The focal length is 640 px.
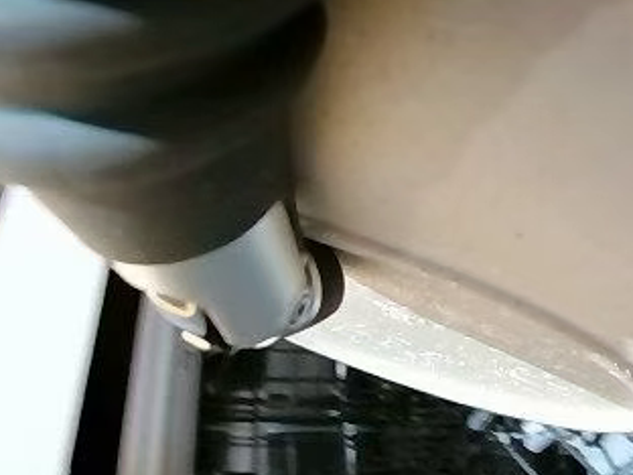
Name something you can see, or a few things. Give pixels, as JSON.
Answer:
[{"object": "plate", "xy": [609, 222]}]

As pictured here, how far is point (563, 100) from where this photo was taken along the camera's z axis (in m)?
0.08

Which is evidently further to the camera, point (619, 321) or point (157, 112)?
point (619, 321)

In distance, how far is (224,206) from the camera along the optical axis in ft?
0.28

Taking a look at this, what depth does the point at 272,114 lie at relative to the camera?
74 millimetres

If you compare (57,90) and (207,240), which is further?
(207,240)

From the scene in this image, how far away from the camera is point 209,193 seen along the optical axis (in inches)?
3.19

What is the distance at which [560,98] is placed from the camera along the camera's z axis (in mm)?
78

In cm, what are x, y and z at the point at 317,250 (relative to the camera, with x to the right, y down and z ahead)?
(0.0, 0.2, 10.6)

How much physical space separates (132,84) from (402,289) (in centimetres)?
6.5

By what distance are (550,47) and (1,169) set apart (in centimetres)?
6.4

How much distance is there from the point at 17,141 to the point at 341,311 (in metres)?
0.07

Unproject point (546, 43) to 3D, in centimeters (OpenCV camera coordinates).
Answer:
(2.8, -2.4, 7.6)

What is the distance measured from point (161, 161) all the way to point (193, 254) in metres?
0.03

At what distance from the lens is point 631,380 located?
0.363 feet

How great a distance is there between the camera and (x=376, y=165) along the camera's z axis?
0.284 feet

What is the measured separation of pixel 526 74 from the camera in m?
0.08
